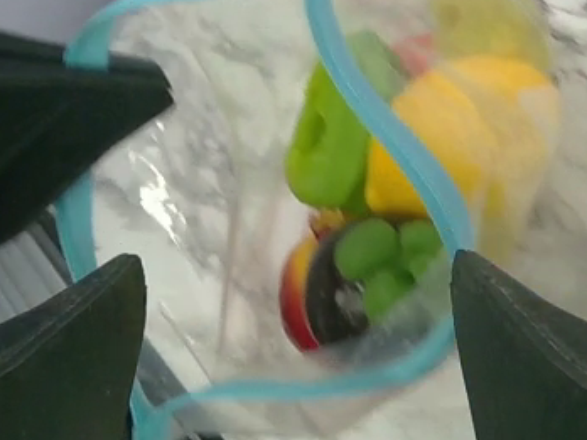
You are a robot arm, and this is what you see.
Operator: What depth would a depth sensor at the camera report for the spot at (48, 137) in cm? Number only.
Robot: 21.2
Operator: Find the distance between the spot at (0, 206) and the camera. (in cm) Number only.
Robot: 21.5
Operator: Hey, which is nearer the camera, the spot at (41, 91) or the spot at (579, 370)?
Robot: spot at (579, 370)
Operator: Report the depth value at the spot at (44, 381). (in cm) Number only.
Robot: 9.7
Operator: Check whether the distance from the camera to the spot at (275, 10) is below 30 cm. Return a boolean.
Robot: false
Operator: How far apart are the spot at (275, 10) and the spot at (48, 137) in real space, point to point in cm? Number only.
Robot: 30.8
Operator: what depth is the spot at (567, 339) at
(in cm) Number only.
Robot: 9.1
